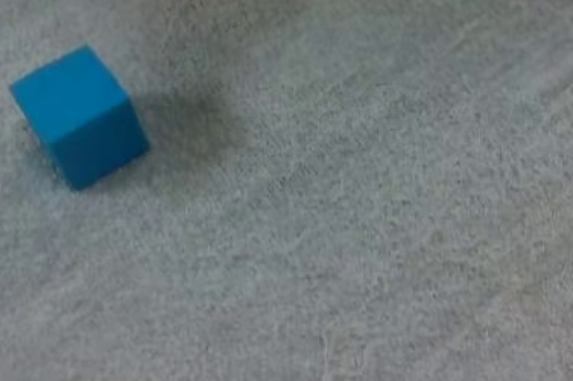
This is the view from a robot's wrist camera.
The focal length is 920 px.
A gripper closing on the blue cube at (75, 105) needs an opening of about 4cm.
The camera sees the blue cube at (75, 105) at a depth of 39cm.
